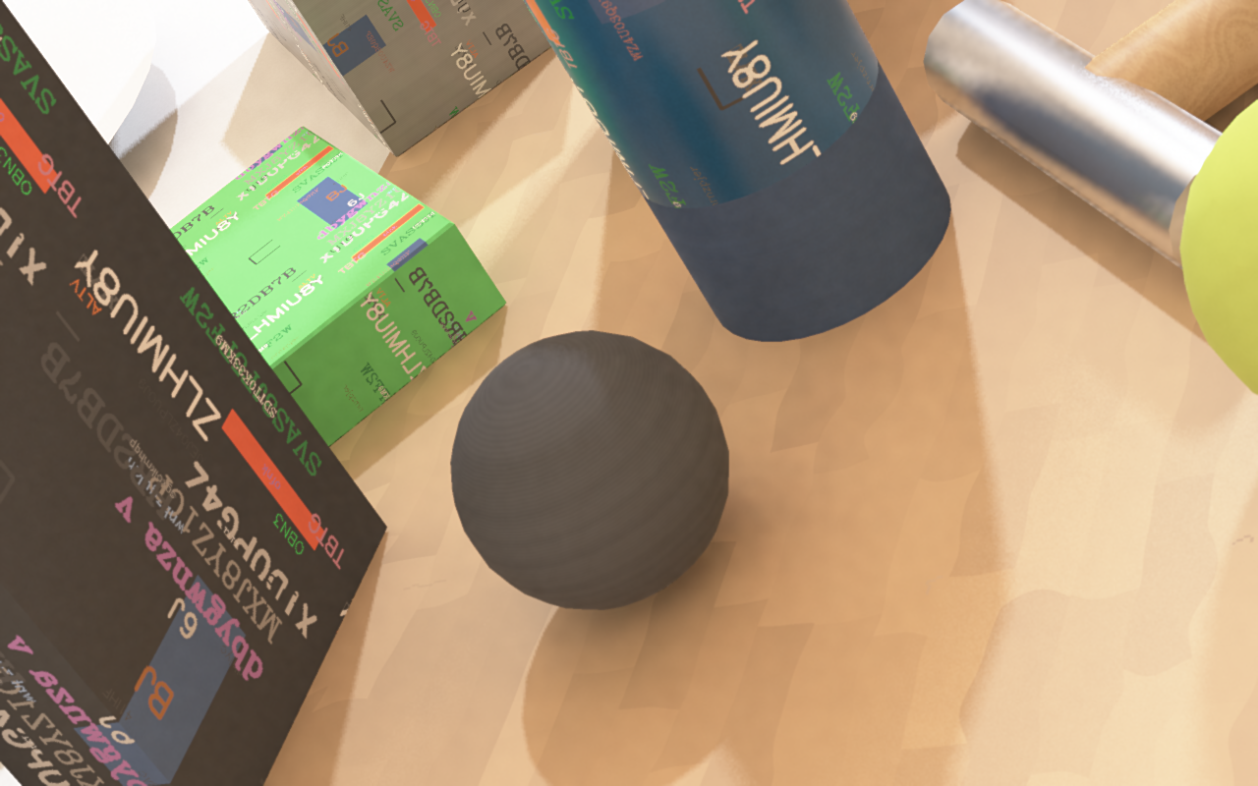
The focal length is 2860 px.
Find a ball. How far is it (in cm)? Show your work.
Location: (590, 470)
Endpoints: (589, 330), (589, 609)
Apparent size = 609 − 330 = 279 px
Actual size ≈ 5.6 cm
Depth = focal length × actual size ÷ apparent size = 2860 × 5.6 ÷ 279 = 57.4 cm
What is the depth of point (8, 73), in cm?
57.2
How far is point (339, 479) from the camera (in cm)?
64.2
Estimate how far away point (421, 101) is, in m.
0.789
